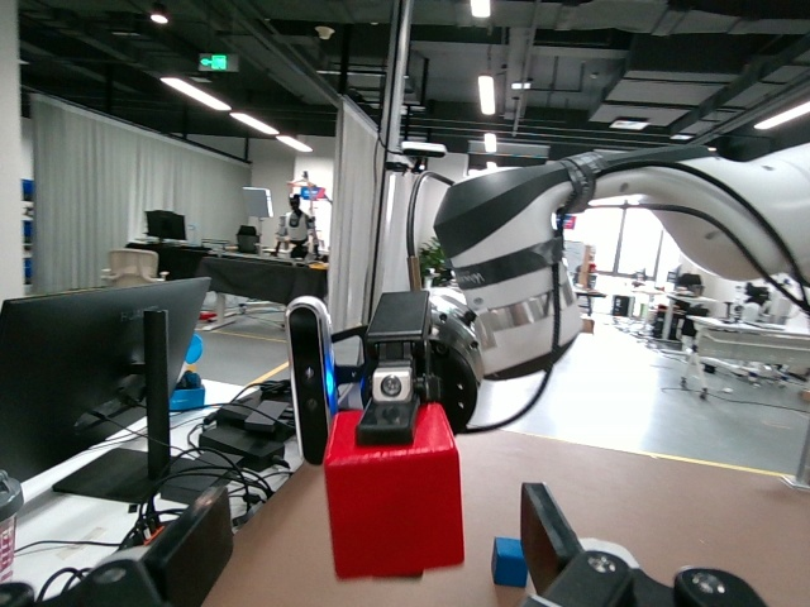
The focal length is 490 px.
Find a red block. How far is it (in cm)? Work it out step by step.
Location: (395, 496)
Opposite edges: (328, 497), (459, 486)
Size in pixels = √((459 - 328)² + (497 - 486)²) = 131 px
Physical size ≈ 6.2 cm
Depth = focal length · physical size / size in pixels = 490 · 6.2 / 131 = 23.2 cm
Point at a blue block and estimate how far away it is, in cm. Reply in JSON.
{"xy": [510, 572], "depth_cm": 75.9}
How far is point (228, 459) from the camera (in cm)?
102.3
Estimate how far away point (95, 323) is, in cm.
82.4
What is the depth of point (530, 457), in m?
1.251
